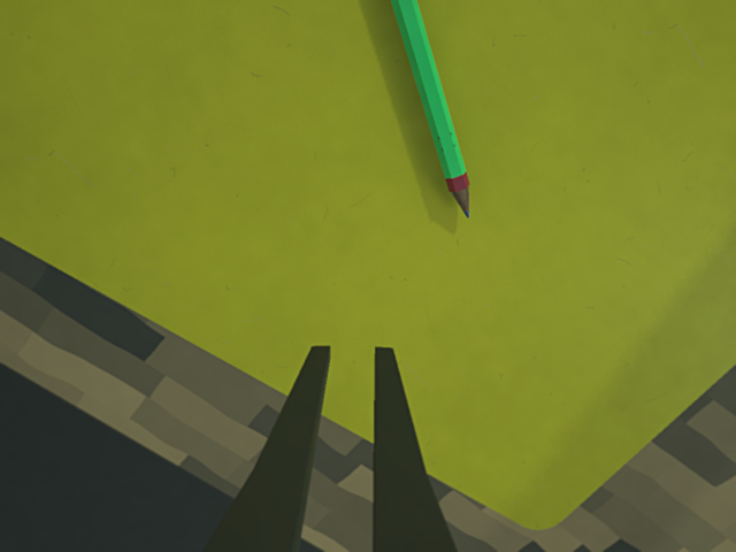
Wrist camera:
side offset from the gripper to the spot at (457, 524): 5 cm right
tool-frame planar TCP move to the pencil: 3 cm right, 7 cm up
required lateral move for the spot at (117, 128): left
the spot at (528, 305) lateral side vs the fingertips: right
